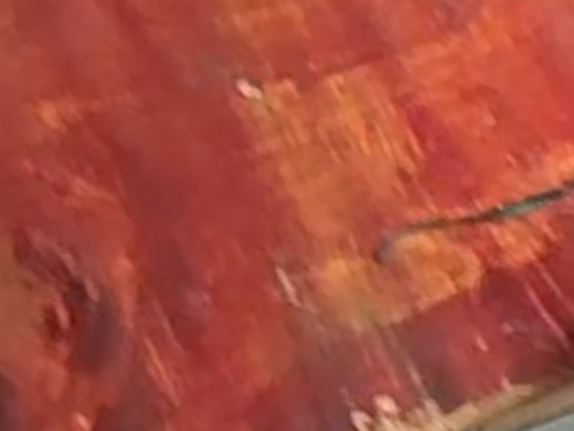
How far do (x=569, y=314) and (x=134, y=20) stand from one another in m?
0.207

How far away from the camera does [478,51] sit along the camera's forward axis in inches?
17.62

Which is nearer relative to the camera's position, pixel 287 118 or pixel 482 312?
pixel 482 312

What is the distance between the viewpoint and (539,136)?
16.70 inches

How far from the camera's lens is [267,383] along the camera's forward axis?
1.300 ft

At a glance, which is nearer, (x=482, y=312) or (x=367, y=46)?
(x=482, y=312)

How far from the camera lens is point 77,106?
45.6 centimetres

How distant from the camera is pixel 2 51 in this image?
18.72 inches

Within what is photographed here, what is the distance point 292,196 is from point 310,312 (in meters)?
0.046

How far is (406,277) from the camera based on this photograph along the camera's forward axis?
1.327 feet

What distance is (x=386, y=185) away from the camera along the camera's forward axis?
1.386ft

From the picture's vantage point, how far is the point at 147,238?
1.399 ft

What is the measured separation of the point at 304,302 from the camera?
40.7 cm

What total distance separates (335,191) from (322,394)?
2.97 inches

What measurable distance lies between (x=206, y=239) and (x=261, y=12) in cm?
10.0

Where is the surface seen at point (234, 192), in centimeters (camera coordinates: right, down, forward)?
(-1.9, -0.8, 43.1)

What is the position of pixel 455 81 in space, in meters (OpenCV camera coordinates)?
(0.063, -0.050, 0.441)

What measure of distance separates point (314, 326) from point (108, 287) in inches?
2.89

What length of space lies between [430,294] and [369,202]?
42 mm

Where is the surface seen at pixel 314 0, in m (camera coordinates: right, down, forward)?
(0.011, -0.084, 0.466)
